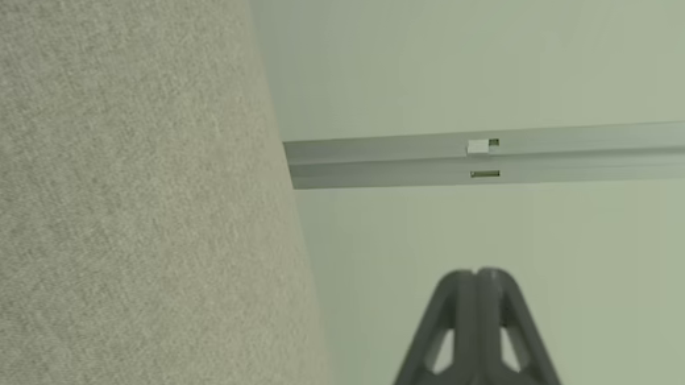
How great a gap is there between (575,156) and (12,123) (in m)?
0.636

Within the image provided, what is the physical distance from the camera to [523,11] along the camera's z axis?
0.658 metres

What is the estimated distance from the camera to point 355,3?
27.44 inches

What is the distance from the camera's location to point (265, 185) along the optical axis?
378 millimetres

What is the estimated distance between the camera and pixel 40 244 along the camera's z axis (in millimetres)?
203

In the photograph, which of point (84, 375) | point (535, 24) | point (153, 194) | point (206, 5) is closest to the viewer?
point (84, 375)

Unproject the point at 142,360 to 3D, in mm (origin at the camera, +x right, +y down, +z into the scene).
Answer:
(-72, 62, 246)

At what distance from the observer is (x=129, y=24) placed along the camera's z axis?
10.16 inches

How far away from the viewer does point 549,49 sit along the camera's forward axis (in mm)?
668

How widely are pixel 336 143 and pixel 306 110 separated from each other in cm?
5.2

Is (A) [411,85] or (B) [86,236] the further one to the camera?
(A) [411,85]

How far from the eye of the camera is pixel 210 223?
307 millimetres

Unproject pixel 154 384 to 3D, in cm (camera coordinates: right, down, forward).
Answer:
(-7.0, 7.2, 25.1)

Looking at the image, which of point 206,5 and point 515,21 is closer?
point 206,5

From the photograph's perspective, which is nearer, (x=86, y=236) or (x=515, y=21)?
(x=86, y=236)

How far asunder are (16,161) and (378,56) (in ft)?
1.817

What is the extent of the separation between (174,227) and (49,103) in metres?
0.078

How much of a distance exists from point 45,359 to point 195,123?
0.130 m

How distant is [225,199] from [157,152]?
6.3 centimetres

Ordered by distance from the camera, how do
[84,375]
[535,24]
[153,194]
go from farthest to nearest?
1. [535,24]
2. [153,194]
3. [84,375]

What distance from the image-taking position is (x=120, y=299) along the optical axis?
9.35 inches

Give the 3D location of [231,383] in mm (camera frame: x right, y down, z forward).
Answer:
(-52, 90, 310)

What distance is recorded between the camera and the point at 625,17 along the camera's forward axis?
639 mm
